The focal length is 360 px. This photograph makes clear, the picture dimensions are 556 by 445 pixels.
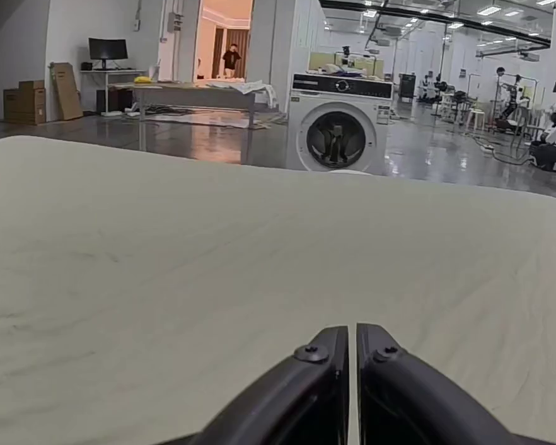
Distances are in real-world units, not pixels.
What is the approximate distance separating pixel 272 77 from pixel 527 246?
21.619ft

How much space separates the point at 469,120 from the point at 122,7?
734.6 cm

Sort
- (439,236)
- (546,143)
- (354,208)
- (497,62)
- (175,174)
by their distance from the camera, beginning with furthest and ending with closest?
1. (497,62)
2. (546,143)
3. (175,174)
4. (354,208)
5. (439,236)

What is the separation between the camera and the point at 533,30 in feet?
19.297

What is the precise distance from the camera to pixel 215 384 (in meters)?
0.313

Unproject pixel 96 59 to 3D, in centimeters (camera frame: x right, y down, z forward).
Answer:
(-308.9, -246.0, 503.6)

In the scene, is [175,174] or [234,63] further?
[234,63]

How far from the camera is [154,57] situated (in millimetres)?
5973

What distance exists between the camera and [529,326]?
0.356 m

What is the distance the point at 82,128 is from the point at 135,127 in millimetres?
758

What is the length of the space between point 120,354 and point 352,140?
1978 millimetres

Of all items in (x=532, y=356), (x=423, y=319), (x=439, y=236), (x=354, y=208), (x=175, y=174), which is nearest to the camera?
(x=532, y=356)

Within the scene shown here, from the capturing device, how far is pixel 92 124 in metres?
4.728

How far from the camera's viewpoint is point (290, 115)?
199.8cm

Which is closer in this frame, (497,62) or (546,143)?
(546,143)

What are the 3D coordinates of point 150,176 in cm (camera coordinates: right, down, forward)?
(-31.7, -10.5, 85.8)

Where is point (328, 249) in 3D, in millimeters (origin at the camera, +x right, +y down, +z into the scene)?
(78, 42, 556)

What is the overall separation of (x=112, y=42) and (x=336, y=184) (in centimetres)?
599.2

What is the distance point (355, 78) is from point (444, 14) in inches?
268.17

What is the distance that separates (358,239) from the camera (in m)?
0.591

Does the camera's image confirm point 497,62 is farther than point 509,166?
Yes

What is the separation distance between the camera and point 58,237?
53.3 cm

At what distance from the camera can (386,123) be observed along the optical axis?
1.922 metres
